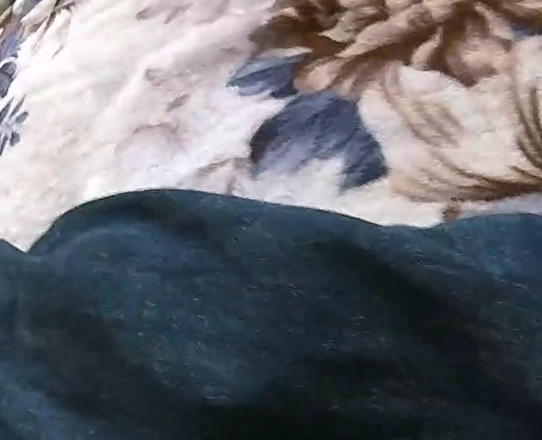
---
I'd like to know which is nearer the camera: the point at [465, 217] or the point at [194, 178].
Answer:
The point at [465, 217]
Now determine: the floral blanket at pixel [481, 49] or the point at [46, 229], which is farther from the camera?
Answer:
The point at [46, 229]
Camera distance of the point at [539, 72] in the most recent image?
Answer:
Approximately 18.0 cm
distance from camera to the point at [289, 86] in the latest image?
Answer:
Approximately 22.7 cm
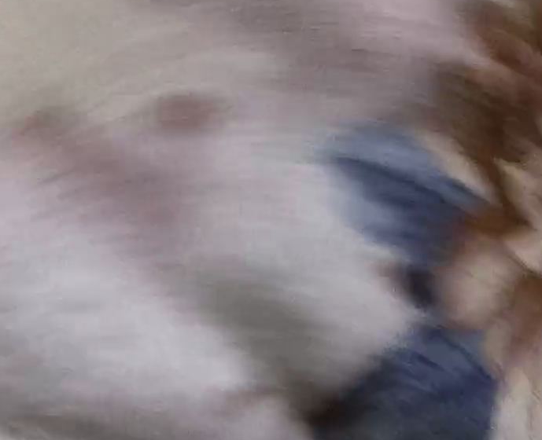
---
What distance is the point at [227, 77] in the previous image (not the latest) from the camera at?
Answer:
Approximately 24.5 cm
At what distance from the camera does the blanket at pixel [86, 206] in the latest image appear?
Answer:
Approximately 7.2 cm
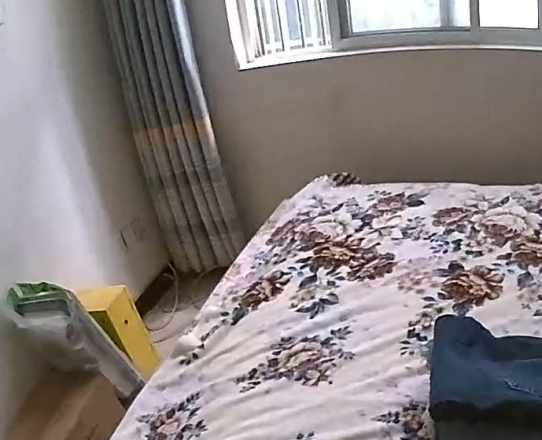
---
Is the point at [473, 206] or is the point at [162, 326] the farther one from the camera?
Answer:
The point at [162, 326]
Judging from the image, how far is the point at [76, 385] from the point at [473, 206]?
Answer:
Approximately 146.8 cm
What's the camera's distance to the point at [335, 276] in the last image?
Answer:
Approximately 126.0 cm
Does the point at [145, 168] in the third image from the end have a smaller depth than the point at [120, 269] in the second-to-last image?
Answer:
No
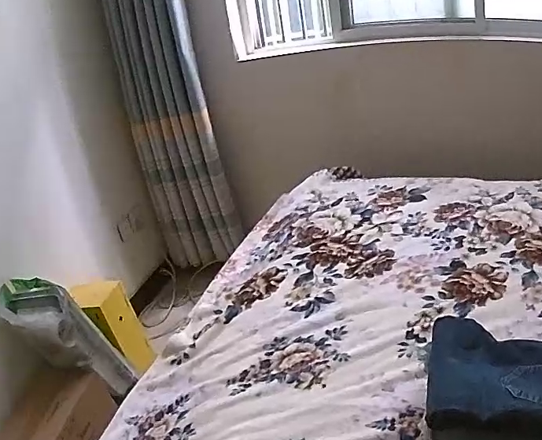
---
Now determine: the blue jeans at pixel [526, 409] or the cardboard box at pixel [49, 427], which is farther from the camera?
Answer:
The cardboard box
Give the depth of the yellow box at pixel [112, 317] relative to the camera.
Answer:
Approximately 164.5 cm
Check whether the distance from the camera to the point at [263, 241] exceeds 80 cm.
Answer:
Yes
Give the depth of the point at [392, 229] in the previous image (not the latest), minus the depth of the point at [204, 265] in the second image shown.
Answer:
133.5 cm
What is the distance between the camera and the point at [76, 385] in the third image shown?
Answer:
Approximately 153.6 cm
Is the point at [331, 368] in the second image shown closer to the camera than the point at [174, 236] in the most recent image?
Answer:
Yes
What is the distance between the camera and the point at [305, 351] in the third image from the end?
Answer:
Approximately 8.4 cm
